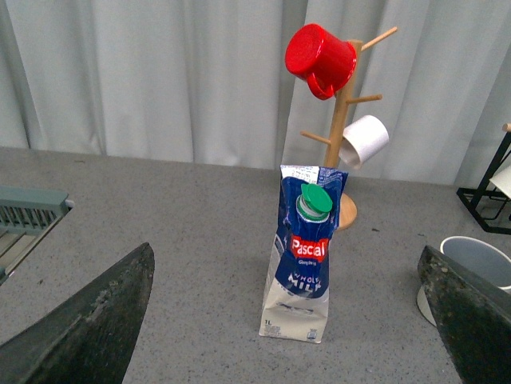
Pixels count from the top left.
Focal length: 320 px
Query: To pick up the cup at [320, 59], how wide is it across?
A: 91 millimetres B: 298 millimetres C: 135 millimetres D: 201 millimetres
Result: A
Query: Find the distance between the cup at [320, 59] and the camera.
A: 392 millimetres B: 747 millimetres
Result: A
